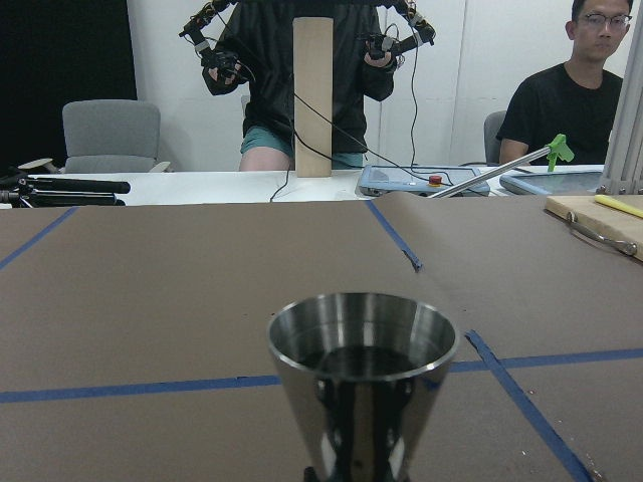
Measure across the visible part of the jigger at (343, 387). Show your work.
True span ~ 5.3 cm
Edge pixels: (283, 387), (439, 387)
Span in pixels = 439 - 283 = 156 px
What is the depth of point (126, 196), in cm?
109.0
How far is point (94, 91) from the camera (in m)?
2.159
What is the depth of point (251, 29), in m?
1.532
